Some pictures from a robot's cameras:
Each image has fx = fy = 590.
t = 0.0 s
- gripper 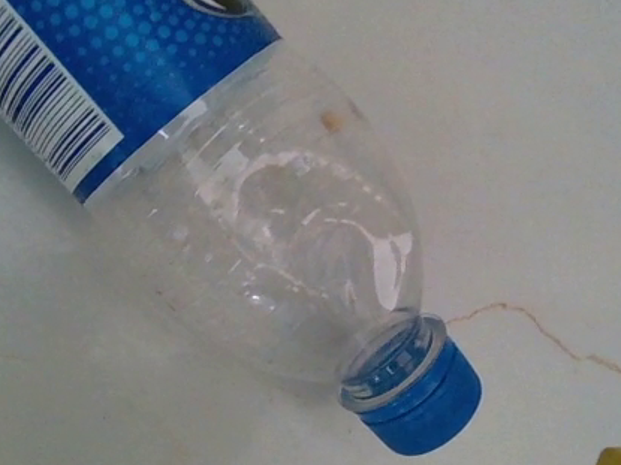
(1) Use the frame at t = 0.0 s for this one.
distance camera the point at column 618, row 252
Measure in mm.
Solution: 226 mm.
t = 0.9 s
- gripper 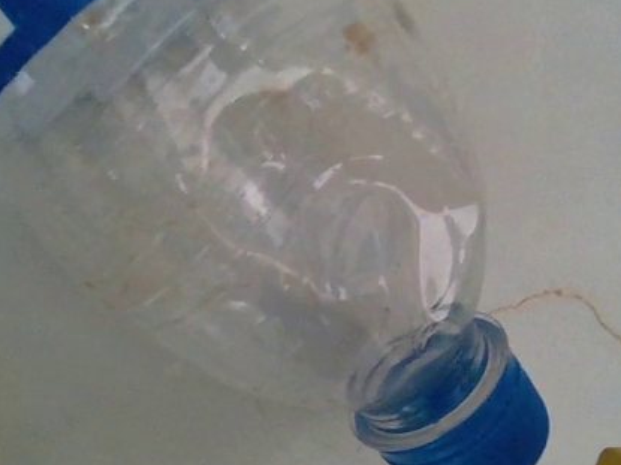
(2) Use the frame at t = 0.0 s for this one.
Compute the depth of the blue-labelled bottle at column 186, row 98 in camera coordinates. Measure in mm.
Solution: 106 mm.
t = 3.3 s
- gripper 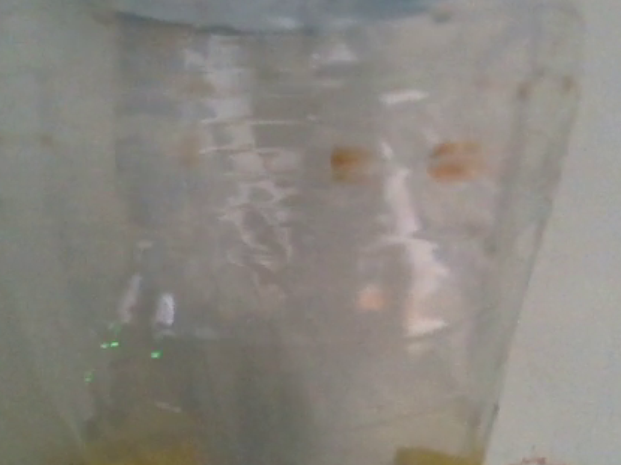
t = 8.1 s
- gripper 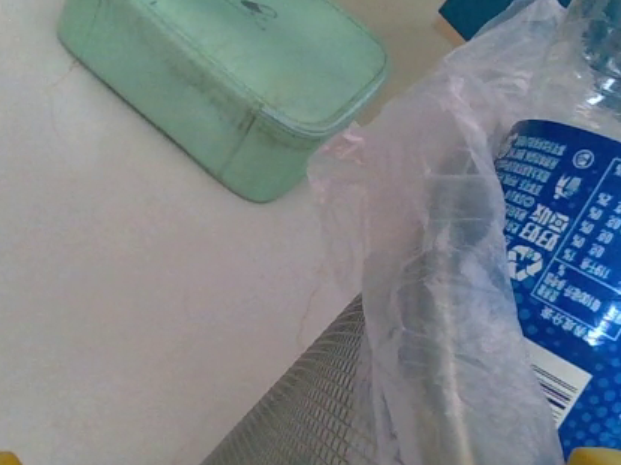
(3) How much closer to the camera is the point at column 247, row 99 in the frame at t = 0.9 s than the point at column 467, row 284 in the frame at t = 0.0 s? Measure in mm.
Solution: 125 mm.
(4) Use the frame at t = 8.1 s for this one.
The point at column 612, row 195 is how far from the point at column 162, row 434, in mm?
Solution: 305 mm.
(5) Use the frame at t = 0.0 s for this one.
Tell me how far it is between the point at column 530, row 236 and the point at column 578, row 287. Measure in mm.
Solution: 28 mm.
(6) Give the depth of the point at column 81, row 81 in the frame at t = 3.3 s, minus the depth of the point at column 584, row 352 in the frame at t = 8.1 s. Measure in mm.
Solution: -21 mm.
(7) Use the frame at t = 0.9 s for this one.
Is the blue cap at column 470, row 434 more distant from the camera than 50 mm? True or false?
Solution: True.
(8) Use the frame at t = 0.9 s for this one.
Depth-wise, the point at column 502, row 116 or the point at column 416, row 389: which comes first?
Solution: The point at column 416, row 389.
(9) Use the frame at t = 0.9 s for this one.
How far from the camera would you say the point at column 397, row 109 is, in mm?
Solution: 80 mm.
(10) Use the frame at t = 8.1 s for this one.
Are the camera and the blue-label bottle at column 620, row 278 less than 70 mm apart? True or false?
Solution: False.
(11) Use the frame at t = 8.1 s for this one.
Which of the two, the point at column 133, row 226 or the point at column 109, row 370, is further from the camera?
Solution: The point at column 133, row 226.
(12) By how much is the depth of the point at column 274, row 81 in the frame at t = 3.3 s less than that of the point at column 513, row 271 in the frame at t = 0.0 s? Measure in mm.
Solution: 99 mm.
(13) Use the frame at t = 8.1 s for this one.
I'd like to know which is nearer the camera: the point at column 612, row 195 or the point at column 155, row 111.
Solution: The point at column 612, row 195.
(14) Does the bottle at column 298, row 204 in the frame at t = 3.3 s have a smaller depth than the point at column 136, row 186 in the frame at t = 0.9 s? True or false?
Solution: False.
